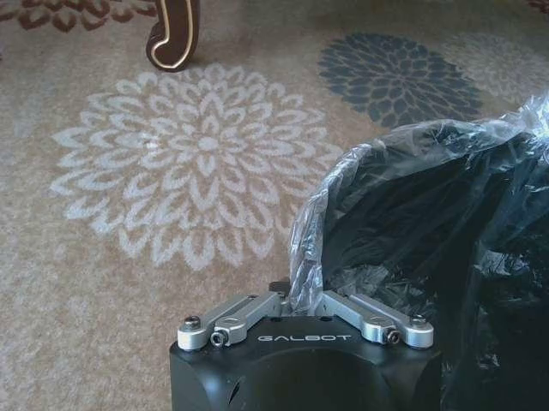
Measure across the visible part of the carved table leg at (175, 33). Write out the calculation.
True size ≈ 8.5 cm
Edge pixels: (152, 29), (196, 38)
Apparent size = sqrt((196 - 152)^2 + (38 - 29)^2) = 45 px
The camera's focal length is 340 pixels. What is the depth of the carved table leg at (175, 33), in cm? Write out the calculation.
Distance = focal length * true size / apparent size = 340 * 8.5 / 45 = 64.2 cm
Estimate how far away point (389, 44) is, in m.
0.836
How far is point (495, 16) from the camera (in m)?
1.037
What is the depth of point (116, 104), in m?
0.574
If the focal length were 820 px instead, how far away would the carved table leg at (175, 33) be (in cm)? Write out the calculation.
Distance = focal length * true size / apparent size = 820 * 8.5 / 45 = 154.9 cm
